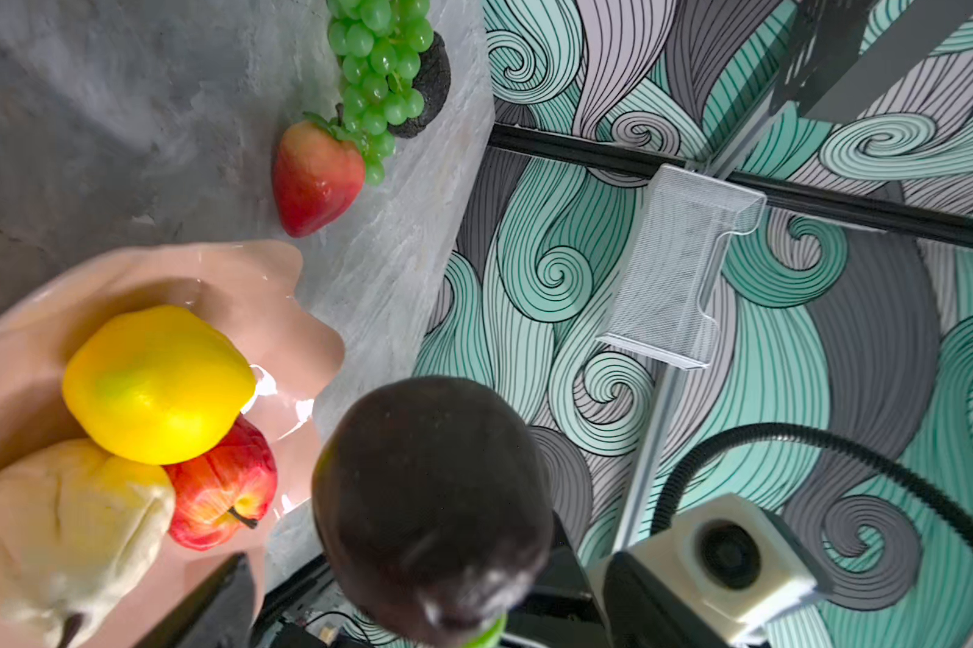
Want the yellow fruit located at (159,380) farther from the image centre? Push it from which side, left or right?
Right
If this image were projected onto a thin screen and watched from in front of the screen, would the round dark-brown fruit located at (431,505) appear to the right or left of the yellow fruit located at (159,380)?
Right
